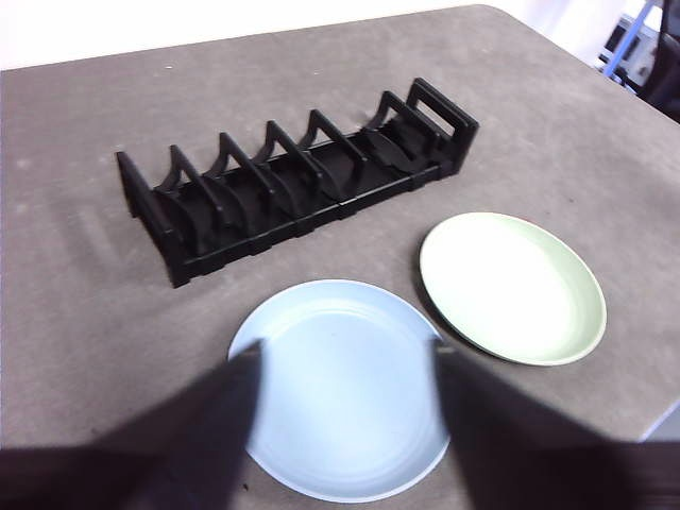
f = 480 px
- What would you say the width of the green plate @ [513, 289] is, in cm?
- 20.2 centimeters
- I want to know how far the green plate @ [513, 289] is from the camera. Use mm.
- 532 millimeters
